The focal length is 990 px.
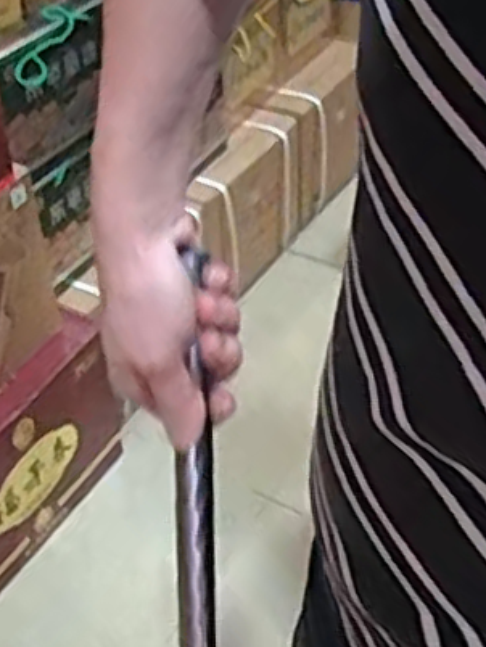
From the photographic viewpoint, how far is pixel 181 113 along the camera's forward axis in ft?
1.656

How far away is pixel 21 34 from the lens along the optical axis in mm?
1336

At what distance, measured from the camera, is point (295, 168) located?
2066 mm

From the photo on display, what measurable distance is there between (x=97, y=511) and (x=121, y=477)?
7.5cm

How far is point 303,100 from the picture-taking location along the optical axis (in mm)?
2041

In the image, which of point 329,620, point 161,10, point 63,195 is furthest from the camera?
point 63,195

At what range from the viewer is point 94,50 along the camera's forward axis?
1.455 metres

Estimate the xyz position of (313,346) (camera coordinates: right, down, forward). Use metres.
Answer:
(0.147, 0.047, 2.131)

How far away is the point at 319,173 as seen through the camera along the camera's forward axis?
215.7 centimetres

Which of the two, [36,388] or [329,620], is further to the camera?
[36,388]

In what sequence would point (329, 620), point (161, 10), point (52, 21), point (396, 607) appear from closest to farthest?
point (396, 607), point (161, 10), point (329, 620), point (52, 21)

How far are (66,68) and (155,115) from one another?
38.44 inches

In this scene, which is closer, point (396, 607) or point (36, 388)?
point (396, 607)

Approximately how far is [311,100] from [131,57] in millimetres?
1633

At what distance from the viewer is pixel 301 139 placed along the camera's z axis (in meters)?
2.067

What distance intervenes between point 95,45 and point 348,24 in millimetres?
931

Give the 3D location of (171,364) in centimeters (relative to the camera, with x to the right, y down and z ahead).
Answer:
(-3.8, 2.1, 51.9)

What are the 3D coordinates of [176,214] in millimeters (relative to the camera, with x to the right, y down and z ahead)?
(-36, -58, 525)

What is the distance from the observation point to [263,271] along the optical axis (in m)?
2.147

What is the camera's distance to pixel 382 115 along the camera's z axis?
0.298 metres

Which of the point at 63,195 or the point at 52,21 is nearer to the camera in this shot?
the point at 52,21

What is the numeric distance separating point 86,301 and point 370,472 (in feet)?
4.541

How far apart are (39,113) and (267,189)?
2.256 ft
